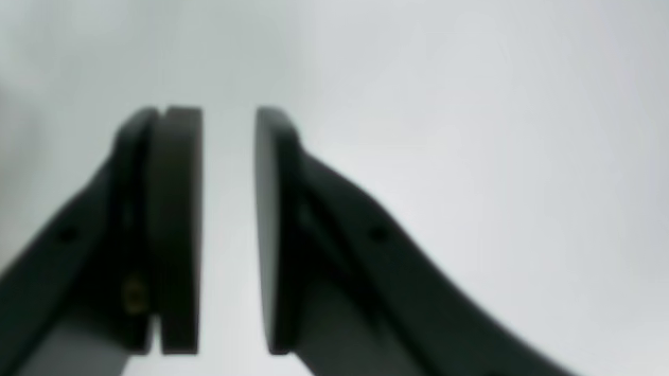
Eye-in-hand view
The depth of pixel (100, 123) is 0.19m.
The photo places pixel (82, 115) at a depth of 0.19m.
From the viewpoint of this photo, pixel (23, 48) is 0.18m away.
